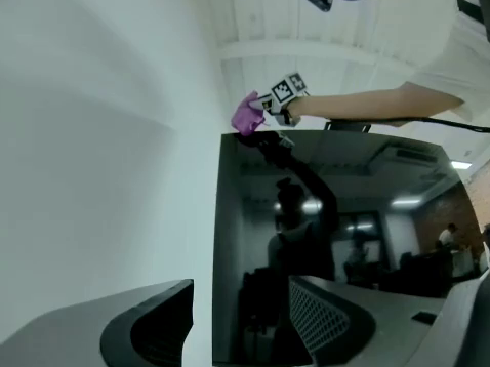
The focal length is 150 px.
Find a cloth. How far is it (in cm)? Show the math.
Position in the image: (247, 113)
Edges: (238, 104), (261, 123)
Apparent span = sqrt((261 - 238)^2 + (123 - 104)^2) = 30 px
Real span ≈ 10.2 cm
Distance = focal length * real span / apparent span = 150 * 10.2 / 30 = 51.0 cm
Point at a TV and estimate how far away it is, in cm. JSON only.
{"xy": [350, 248], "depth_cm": 34.8}
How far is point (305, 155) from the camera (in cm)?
49.6
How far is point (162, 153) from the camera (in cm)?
35.6
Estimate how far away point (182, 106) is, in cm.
46.7
